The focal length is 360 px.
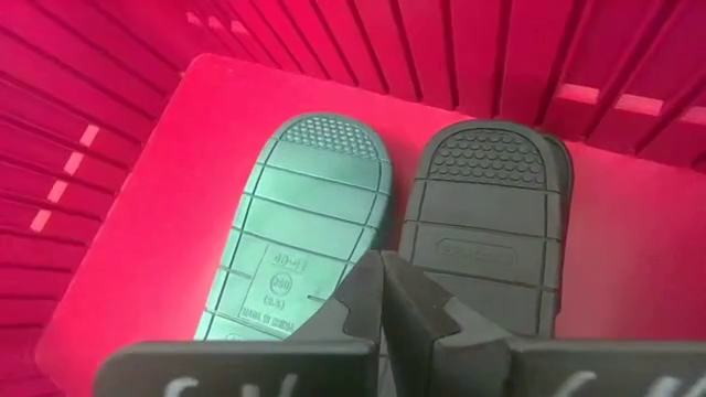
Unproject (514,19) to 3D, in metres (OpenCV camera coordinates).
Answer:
(0.085, -0.094, 0.183)

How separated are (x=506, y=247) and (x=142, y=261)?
35.3 cm

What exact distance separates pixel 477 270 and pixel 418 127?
0.535ft

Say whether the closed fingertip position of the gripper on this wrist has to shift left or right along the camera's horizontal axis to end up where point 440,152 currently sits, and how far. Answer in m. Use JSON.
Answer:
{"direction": "right", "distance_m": 0.039}

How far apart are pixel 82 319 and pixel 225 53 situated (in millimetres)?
325

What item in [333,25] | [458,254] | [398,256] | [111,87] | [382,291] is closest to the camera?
[382,291]

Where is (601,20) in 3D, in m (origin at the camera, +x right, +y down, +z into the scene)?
(0.117, -0.084, 0.165)

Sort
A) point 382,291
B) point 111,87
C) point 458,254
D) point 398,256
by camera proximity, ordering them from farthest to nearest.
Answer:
point 111,87, point 458,254, point 398,256, point 382,291

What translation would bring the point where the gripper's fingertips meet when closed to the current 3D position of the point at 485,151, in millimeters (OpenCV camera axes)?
(62, -45, 81)

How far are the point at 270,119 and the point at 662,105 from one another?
30.6cm

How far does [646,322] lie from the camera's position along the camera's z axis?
22.3 cm

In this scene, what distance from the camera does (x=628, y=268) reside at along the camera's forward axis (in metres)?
0.233

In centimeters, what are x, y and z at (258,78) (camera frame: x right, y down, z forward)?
(-9.9, -13.1, 38.2)

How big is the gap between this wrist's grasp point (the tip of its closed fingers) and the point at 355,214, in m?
0.119

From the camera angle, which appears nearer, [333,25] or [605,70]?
[605,70]

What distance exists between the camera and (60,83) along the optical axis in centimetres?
32.3

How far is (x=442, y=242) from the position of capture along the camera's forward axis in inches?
7.28

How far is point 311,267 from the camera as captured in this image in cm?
21.7

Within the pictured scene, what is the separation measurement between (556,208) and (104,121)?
1.350 ft

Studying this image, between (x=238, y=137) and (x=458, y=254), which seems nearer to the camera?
(x=458, y=254)

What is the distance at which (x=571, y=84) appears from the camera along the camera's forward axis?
216 mm

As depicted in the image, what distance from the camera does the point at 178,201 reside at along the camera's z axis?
0.374m

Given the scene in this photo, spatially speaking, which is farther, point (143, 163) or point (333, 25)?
point (143, 163)

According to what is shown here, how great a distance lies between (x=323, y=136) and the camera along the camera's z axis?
0.872ft

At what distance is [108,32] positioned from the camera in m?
0.340

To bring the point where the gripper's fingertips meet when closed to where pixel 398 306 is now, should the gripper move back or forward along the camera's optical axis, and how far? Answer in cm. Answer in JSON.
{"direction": "back", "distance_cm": 2.8}

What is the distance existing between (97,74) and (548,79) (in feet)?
1.287
